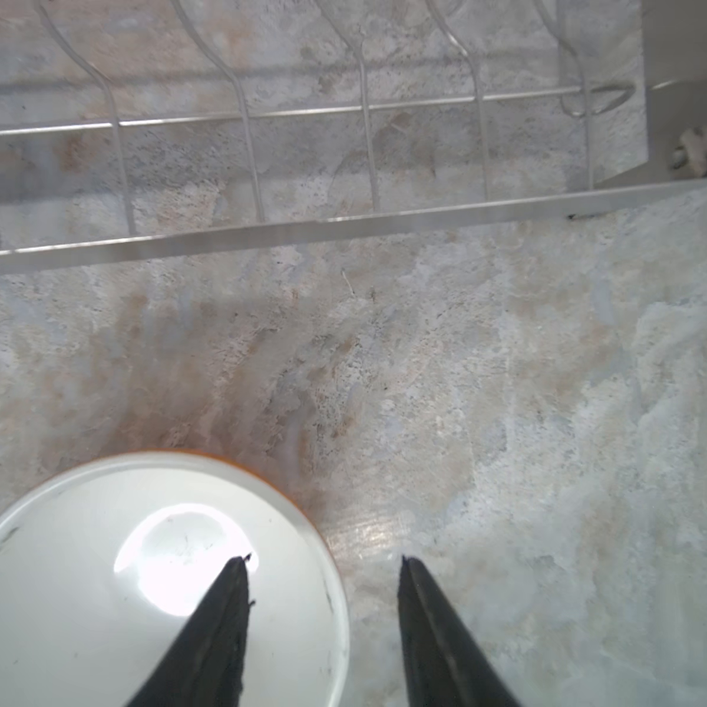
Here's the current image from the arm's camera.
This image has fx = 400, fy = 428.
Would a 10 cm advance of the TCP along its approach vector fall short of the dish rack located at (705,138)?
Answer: nope
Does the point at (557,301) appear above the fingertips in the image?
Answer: yep
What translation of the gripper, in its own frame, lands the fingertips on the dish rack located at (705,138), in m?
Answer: right 0.118 m, up 0.088 m, forward 0.072 m
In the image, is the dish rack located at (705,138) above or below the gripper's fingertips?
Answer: above
